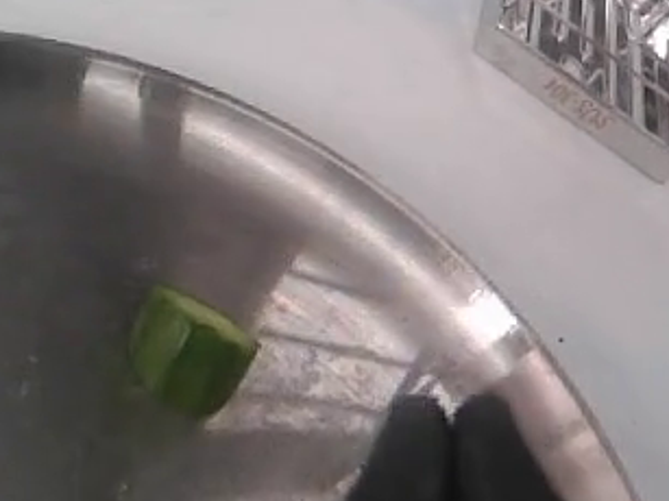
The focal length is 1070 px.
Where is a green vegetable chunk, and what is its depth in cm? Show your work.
Location: (192, 349)
Opposite edges: (133, 326), (238, 384)
Span in the image = sqrt((238 - 133)^2 + (384 - 326)^2) = 120 px
True span: about 2.5 cm
Distance = focal length * true span / span in the image = 1070 * 2.5 / 120 = 22.3 cm
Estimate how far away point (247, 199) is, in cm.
28.4
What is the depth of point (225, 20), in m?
0.333
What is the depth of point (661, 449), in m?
0.323
